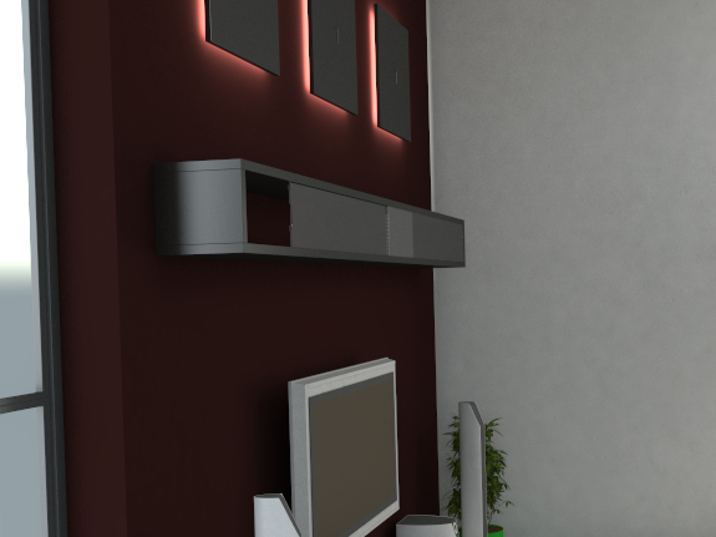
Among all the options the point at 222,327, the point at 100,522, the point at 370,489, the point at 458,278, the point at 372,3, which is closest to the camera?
the point at 100,522

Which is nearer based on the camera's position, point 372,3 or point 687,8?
point 372,3

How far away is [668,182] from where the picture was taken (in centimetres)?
705

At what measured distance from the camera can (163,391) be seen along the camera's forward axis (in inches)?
145

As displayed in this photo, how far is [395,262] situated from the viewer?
211 inches

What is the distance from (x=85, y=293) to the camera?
3.47 metres

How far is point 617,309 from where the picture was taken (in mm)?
7135

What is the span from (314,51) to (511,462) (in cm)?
342

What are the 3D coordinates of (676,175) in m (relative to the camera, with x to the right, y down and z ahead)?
(2.06, -0.61, 7.03)

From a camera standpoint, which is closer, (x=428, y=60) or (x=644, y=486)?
(x=644, y=486)

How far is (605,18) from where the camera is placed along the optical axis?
7183 mm

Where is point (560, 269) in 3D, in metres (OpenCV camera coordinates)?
(1.35, 0.01, 7.25)

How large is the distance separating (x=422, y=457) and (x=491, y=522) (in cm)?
76

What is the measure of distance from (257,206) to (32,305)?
51.9 inches

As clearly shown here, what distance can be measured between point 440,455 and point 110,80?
461 cm

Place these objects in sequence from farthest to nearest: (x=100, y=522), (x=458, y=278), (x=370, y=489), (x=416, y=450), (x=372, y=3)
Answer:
(x=458, y=278), (x=416, y=450), (x=372, y=3), (x=370, y=489), (x=100, y=522)

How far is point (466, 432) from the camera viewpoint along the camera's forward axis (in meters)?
6.50

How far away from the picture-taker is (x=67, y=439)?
3480 millimetres

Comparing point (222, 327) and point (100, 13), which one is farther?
point (222, 327)

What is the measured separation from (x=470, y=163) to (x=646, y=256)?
1333mm

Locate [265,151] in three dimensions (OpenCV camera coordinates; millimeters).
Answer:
(-375, -481, 4636)

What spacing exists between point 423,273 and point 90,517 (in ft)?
13.3

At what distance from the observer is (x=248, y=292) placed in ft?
14.4
